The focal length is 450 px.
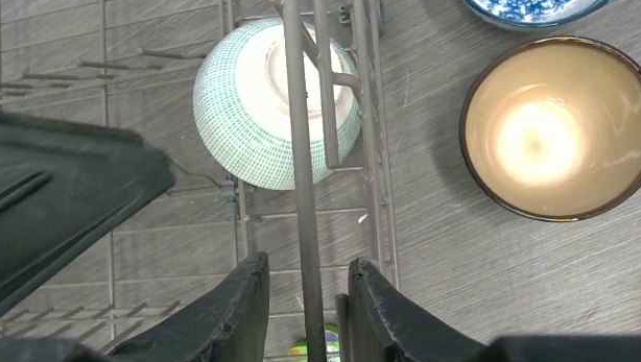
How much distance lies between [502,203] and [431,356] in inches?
8.84

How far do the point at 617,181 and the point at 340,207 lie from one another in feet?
0.60

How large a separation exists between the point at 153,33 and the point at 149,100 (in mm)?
60

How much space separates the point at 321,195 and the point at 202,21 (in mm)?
186

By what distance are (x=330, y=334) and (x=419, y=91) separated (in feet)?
0.65

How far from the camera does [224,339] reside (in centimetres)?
7.7

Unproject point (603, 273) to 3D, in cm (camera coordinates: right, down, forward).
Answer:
(19.6, 6.4, 30.7)

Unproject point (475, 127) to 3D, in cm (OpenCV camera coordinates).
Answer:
(9.9, -3.4, 29.2)

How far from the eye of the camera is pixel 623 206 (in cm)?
30.9

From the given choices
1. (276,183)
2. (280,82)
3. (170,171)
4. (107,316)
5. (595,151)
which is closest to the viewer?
(170,171)

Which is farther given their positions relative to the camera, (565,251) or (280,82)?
(565,251)

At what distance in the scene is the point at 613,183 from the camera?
0.27 metres

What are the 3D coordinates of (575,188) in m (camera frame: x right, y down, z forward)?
(0.167, 0.005, 0.295)

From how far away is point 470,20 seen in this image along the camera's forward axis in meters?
0.35

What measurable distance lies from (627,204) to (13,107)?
52.9cm

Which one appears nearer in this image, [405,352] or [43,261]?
[405,352]

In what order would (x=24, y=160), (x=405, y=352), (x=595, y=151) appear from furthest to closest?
(x=595, y=151) > (x=24, y=160) > (x=405, y=352)

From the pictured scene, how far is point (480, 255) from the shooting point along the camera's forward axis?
1.069ft

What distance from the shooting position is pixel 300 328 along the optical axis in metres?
0.35

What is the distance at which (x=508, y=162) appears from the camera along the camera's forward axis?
0.32 metres

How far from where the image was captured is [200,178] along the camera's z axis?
38.2cm

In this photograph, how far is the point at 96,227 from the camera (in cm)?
13.3
